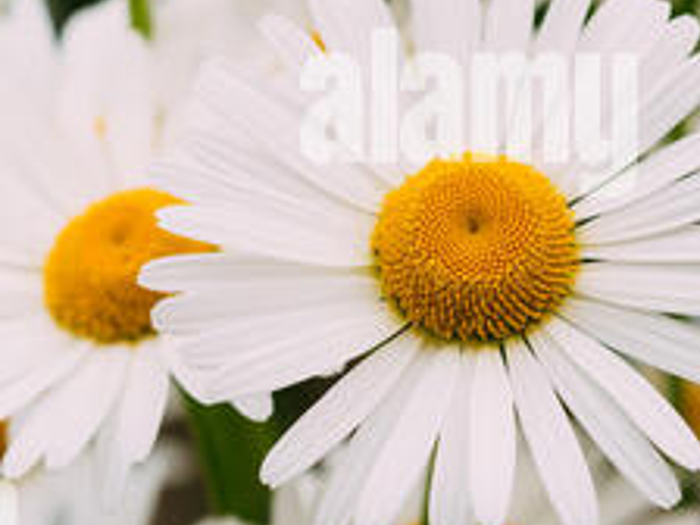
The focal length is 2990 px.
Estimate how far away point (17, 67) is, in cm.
31.4
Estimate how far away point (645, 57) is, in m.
0.276
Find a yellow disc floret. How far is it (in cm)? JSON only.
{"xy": [476, 248], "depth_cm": 27.6}
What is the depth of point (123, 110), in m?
0.304
